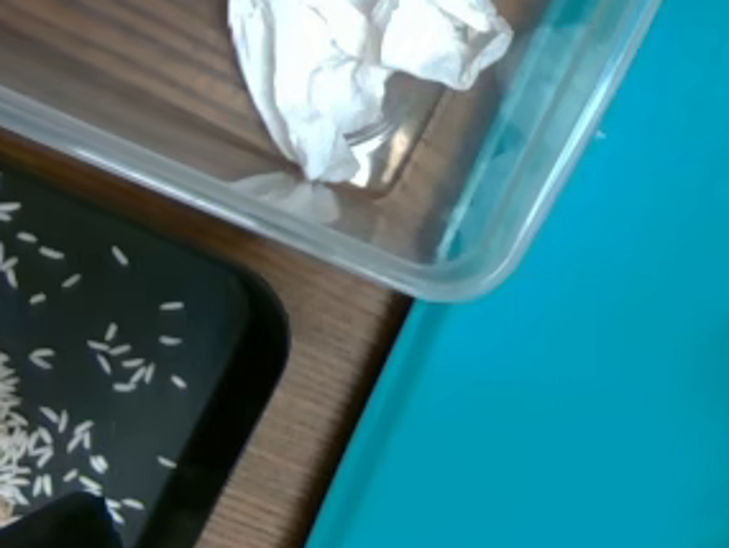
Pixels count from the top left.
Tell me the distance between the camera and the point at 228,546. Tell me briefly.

The depth of the point at 228,546 is 11.9 inches.

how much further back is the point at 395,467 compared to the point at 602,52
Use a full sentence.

Compared with the point at 602,52, the point at 395,467 is farther from the lens by 4.6 inches.

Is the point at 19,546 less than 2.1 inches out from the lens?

No.

